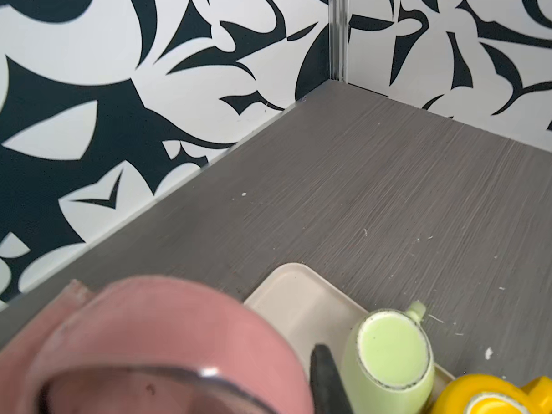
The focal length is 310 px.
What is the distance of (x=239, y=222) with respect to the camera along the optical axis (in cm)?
48.6

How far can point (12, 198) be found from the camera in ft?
1.424

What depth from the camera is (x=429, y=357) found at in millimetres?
230

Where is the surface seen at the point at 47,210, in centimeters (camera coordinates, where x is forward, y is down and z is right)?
(46.8, 0.3, -32.6)

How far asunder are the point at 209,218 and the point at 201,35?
0.947 feet

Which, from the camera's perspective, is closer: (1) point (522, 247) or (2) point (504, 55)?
(1) point (522, 247)

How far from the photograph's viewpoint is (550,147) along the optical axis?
0.537 metres

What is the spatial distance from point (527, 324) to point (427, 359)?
0.193m

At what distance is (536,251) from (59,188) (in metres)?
0.664

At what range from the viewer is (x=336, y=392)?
0.076m

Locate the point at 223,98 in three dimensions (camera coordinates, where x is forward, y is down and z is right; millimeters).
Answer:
(593, -200, -98)

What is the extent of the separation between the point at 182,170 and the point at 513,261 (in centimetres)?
54.6

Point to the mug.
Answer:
[158, 344]

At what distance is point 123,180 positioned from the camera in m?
0.527

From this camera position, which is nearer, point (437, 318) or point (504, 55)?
point (437, 318)

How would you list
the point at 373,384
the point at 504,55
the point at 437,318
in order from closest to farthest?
the point at 373,384
the point at 437,318
the point at 504,55

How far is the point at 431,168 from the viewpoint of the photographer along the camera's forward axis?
50.0 centimetres

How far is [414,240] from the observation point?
41.7 cm
